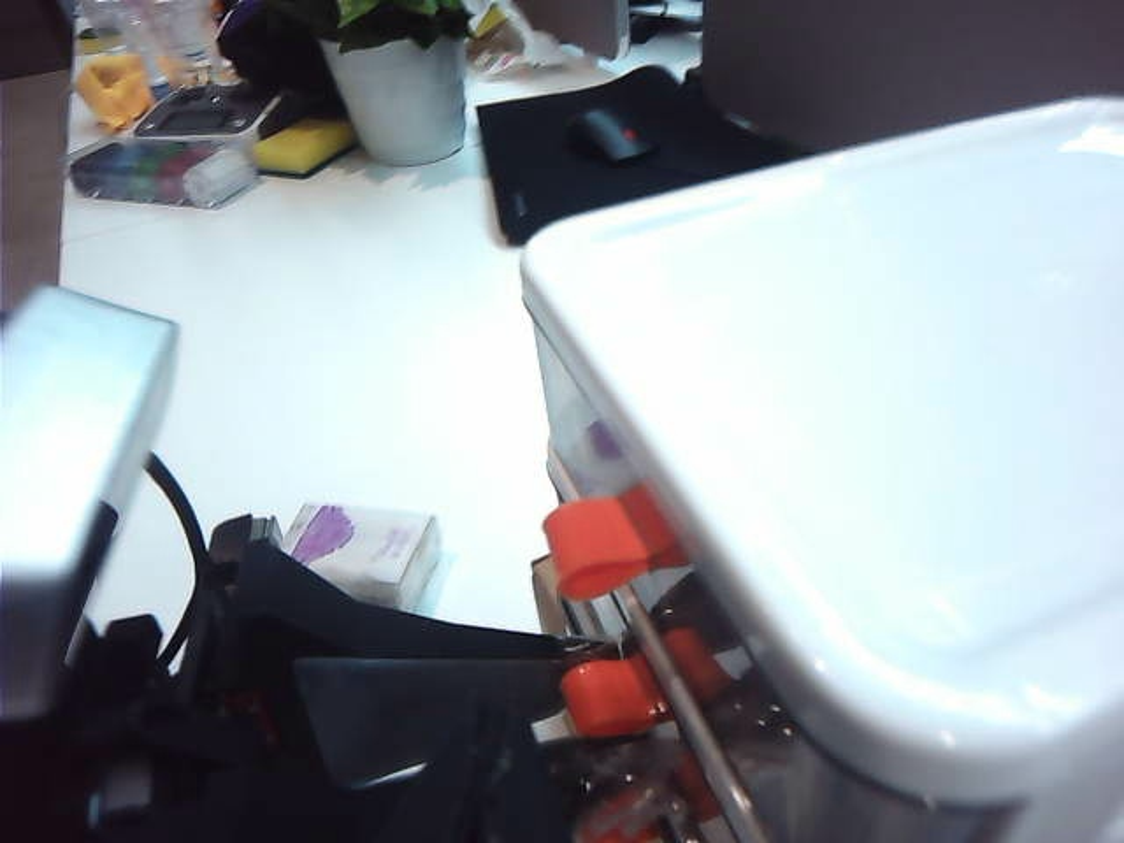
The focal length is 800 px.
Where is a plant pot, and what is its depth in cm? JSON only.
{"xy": [399, 88], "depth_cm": 82.2}
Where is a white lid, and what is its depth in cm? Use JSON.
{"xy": [852, 355], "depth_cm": 12.5}
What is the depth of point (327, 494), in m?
0.48
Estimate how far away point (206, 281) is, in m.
0.71
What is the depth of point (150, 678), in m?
0.16
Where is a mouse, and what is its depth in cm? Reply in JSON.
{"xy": [599, 132], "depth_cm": 79.5}
